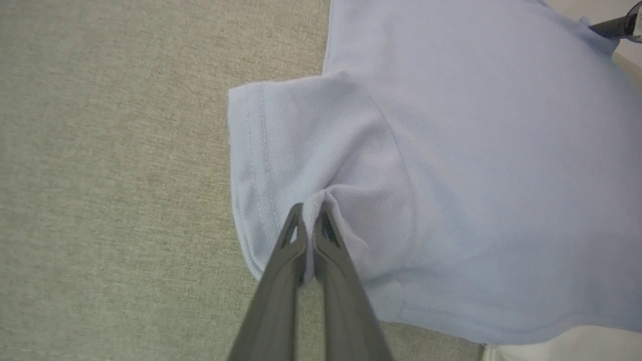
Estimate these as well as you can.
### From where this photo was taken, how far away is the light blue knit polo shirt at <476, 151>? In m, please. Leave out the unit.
0.159

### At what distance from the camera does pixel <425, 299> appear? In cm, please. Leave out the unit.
13.5

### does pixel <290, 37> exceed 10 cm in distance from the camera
yes

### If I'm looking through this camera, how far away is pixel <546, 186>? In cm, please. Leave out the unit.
16.5

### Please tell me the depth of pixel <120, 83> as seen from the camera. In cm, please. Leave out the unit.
13.0

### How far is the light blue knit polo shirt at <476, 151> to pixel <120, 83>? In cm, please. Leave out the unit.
21.3

